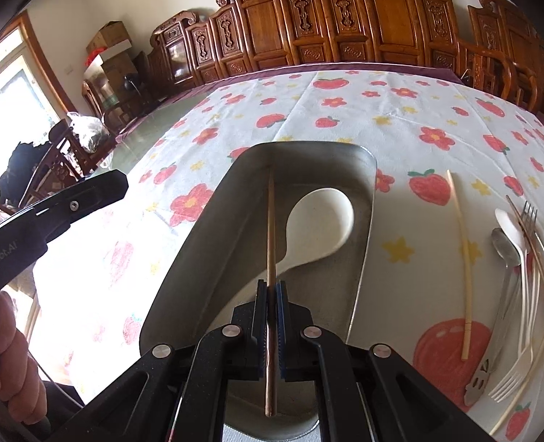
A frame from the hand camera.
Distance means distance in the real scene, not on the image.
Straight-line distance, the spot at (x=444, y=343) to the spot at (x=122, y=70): 2.16 meters.
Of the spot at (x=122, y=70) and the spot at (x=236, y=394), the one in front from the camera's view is the spot at (x=236, y=394).
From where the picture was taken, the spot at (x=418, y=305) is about 0.13 meters away.
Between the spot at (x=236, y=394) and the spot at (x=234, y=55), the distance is 1.51 meters.
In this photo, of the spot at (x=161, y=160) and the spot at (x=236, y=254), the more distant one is the spot at (x=161, y=160).
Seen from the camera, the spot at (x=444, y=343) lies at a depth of 0.10 meters.
